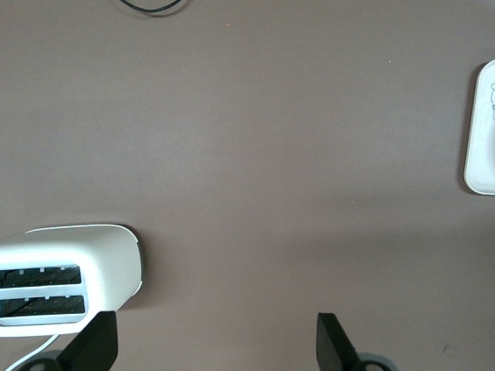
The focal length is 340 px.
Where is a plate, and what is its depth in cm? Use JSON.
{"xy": [491, 147], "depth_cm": 56.7}
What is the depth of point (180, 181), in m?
0.60
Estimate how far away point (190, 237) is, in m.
0.61
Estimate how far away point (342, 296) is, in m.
0.61
